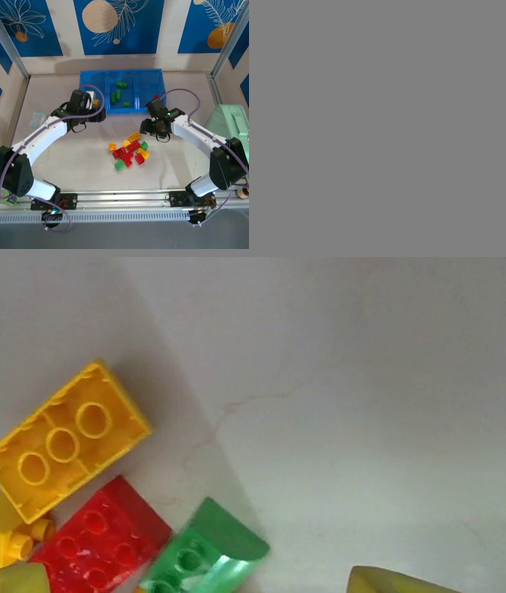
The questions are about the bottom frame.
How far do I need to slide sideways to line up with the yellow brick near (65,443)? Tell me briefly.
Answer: For the yellow brick near (65,443): 48 mm to the left.
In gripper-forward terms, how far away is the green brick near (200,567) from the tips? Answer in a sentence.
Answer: The green brick near (200,567) is 51 mm ahead.
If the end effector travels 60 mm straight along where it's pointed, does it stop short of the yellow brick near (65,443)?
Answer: yes
